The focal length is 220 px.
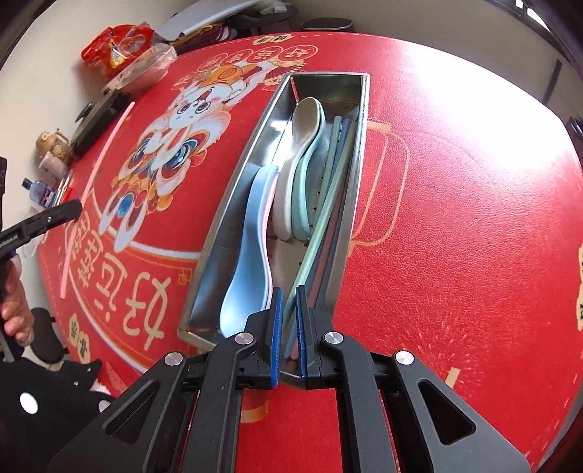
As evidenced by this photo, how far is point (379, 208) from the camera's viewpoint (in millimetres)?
172

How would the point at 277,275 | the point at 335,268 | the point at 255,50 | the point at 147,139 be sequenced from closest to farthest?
1. the point at 335,268
2. the point at 277,275
3. the point at 147,139
4. the point at 255,50

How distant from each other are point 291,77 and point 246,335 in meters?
0.258

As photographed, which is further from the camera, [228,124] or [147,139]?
[147,139]

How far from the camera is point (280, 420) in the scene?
0.436ft

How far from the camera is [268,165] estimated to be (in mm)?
205

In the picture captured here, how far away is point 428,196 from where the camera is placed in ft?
0.539

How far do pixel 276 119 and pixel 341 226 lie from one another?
0.138 meters

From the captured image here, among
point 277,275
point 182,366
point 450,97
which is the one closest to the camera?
point 182,366

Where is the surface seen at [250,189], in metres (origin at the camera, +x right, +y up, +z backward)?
(-0.030, 0.044, -0.182)

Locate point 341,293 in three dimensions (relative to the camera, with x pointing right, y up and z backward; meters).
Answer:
(0.040, -0.037, -0.158)

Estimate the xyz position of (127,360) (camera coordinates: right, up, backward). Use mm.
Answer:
(-179, -132, -179)

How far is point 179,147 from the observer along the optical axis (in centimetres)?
26.7

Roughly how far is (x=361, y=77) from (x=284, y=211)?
0.171 m

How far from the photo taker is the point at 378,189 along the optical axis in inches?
7.01

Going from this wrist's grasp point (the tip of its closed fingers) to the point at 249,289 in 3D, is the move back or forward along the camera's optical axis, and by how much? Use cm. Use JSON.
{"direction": "forward", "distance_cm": 2.6}

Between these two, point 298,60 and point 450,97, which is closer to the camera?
point 450,97

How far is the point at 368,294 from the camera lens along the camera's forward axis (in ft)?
0.501

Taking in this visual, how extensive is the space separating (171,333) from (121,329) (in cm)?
8.6

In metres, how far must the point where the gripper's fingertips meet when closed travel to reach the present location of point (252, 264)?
0.045

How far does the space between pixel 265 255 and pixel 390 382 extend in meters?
0.117

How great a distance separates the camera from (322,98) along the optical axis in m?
0.227

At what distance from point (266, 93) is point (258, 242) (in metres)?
0.231

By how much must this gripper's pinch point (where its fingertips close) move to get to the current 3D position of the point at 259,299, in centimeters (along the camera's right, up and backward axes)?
(-2.0, -0.3, -1.9)

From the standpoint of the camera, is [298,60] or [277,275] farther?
[298,60]

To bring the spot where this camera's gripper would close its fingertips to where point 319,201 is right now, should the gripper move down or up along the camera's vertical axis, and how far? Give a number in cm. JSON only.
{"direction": "up", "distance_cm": 6.8}

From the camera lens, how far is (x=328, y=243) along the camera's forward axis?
0.163 meters
